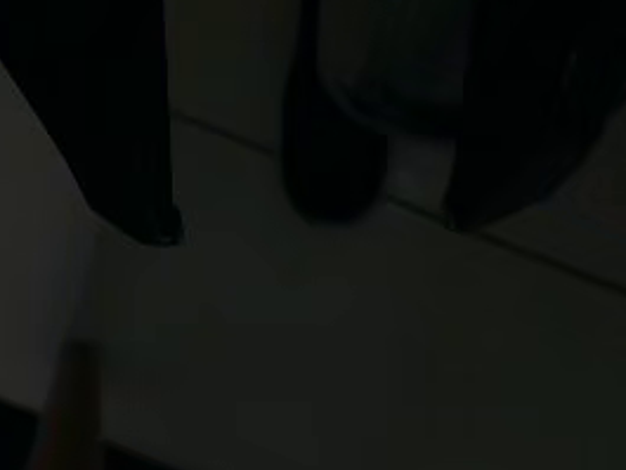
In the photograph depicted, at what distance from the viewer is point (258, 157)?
2.194 feet

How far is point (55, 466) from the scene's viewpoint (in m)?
0.432

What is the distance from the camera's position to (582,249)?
2.224 ft

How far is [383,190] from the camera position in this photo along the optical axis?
671 millimetres

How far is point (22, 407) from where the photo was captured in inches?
25.88

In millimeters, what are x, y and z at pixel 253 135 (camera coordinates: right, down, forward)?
(-43, -69, 669)

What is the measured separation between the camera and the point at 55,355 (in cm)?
65.8

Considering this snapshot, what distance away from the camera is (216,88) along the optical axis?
0.669m

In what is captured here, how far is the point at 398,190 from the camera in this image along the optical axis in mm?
672

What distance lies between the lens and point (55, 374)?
610 mm
